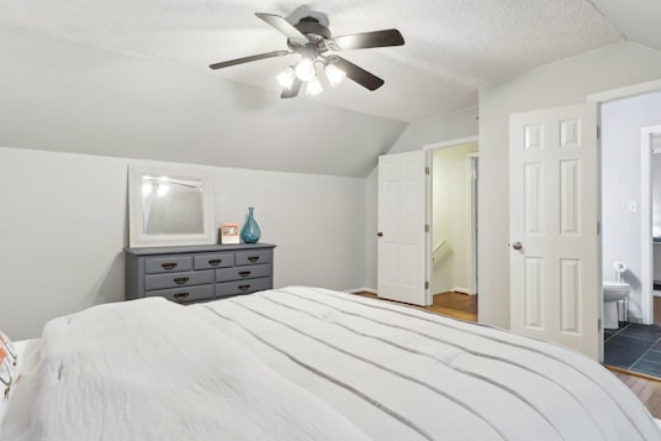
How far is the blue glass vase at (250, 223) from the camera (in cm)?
409.4
